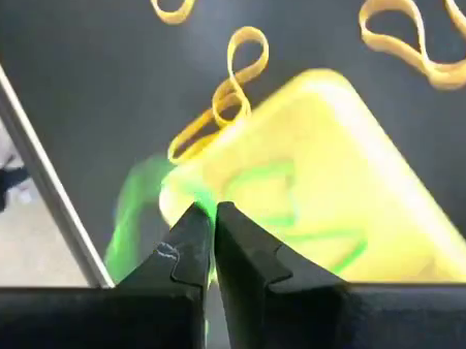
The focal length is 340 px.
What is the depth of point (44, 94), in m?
0.28
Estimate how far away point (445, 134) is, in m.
0.22
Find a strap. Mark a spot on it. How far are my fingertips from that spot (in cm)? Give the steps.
Where the fingertips would meet: pixel (216, 217), depth ~ 10.9 cm
Strap: pixel (228, 97), depth ~ 24.7 cm
Forward = object depth - fingertip depth = 24.7 - 10.9 = 13.8 cm
Right of the fingertips ~ 2.2 cm
Down from the fingertips ~ -6.5 cm
Distance = sqrt(forward**2 + right**2 + down**2) = sqrt(13.8**2 + 2.2**2 + (-6.5)**2) = 15.4 cm
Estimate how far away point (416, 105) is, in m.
0.22
